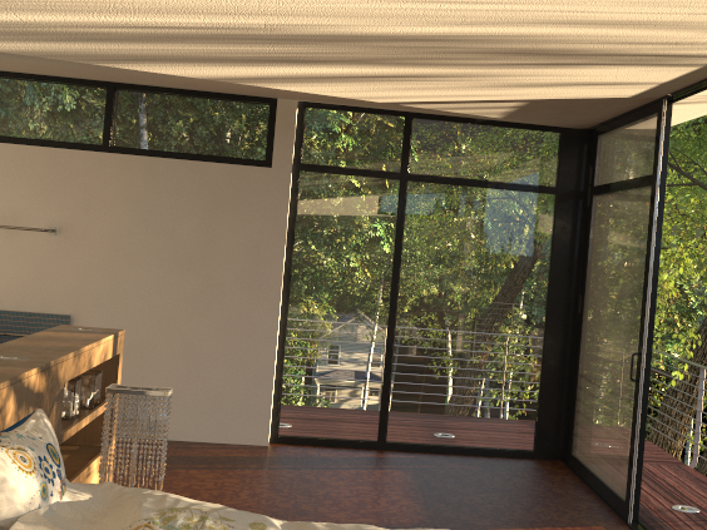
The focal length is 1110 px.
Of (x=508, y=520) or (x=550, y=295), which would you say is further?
(x=550, y=295)

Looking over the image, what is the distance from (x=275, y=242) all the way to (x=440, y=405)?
1.70m

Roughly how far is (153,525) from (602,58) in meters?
2.67

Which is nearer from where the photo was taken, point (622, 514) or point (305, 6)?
point (305, 6)

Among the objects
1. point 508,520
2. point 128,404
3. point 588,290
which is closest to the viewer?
point 128,404

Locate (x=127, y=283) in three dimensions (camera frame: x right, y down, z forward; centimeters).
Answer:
(-157, 13, 800)

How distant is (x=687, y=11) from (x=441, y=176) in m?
4.54

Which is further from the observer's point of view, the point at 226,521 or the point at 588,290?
the point at 588,290

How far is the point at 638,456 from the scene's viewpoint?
251 inches

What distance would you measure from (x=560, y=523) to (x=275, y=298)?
276 centimetres

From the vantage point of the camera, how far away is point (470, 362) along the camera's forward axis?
8.16 m

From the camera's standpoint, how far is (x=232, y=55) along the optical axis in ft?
13.3

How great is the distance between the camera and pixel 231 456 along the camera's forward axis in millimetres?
7588

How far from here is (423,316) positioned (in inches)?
321

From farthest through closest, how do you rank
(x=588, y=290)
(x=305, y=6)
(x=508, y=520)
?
(x=588, y=290), (x=508, y=520), (x=305, y=6)

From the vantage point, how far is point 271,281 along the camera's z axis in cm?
802

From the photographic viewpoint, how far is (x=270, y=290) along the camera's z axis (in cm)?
802

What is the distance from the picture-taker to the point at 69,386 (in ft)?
16.1

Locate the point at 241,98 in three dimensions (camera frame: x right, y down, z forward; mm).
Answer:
(-792, -1194, 8062)

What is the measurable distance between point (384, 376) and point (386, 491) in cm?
147

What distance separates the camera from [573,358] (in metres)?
8.17

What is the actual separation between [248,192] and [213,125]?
55cm

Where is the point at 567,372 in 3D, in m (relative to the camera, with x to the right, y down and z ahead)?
(1.59, 0.81, 8.17)
